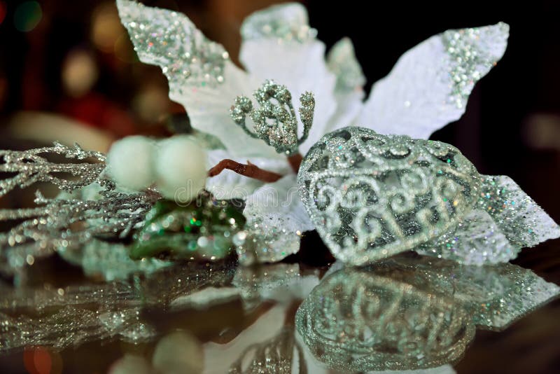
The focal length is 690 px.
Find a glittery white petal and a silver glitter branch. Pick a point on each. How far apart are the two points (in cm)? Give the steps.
Glittery white petal: pixel (433, 81), depth ≈ 26.1 cm
Silver glitter branch: pixel (275, 116), depth ≈ 23.2 cm
Offset in the image plane ≈ 6.2 cm
Depth offset = 26.1 − 23.2 = 2.9 cm
Straight-line distance = √(offset in the image plane² + depth offset²) = √(6.2² + 2.9²) = 6.8 cm
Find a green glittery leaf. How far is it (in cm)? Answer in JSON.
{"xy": [189, 230], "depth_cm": 23.5}
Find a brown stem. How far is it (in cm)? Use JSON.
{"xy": [244, 171], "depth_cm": 23.4}
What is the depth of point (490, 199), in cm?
22.5
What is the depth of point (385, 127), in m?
0.27
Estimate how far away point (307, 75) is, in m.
0.29
